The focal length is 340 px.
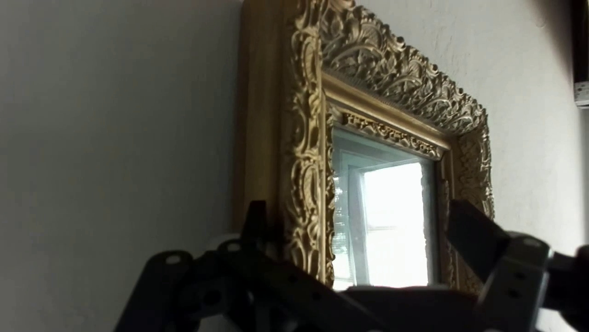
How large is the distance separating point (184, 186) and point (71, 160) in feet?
0.15

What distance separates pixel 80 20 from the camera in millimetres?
131

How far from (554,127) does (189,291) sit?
99.7cm

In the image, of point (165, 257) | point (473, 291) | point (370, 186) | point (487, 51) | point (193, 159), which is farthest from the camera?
point (487, 51)

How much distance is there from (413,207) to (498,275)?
19.8 cm

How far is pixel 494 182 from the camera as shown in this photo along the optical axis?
51.2 centimetres

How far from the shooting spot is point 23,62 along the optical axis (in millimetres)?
118

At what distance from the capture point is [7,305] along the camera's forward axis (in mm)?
111

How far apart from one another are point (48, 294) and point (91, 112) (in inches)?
2.67

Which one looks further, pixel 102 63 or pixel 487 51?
pixel 487 51

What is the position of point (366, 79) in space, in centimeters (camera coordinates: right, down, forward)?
(4.2, -5.3, 20.3)

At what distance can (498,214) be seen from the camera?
51.8 cm

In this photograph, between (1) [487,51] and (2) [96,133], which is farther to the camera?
(1) [487,51]

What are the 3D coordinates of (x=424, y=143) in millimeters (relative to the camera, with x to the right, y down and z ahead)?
(108, -21, 285)

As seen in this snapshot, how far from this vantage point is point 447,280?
309 mm

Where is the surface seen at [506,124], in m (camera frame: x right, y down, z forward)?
(0.349, -0.072, 0.563)

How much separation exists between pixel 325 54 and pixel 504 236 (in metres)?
0.12

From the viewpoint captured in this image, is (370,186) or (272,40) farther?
(370,186)

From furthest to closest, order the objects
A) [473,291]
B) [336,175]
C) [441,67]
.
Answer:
[441,67] > [473,291] > [336,175]

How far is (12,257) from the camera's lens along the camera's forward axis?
0.369ft

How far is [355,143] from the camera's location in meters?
0.22

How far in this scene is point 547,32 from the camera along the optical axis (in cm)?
77.8

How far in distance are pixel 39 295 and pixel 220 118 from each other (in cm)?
10.1
